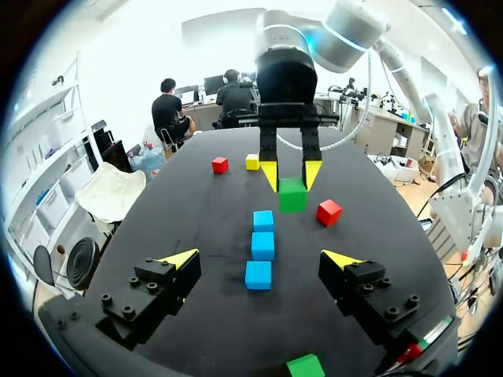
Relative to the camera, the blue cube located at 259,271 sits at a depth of 7.2 in.
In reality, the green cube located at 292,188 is 1.2 in wide.
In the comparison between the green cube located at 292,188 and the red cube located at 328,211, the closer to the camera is the green cube.
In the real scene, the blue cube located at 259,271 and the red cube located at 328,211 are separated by 5.7 in, point to point.
